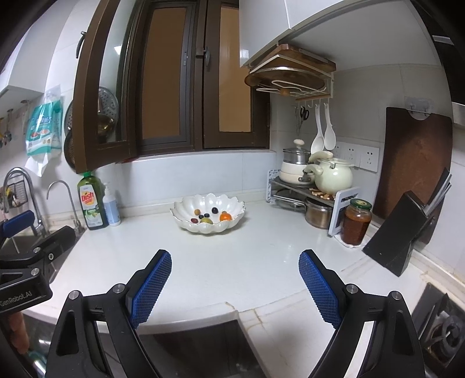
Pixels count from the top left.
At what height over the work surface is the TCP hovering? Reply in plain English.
I'd estimate 9.6 in.

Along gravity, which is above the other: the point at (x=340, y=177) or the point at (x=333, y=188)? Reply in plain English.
The point at (x=340, y=177) is higher.

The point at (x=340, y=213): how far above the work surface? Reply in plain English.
It's 3.7 in up.

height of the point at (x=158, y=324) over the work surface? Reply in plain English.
Its height is 0.0 in.

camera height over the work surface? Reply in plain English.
The camera is at 12.7 in.

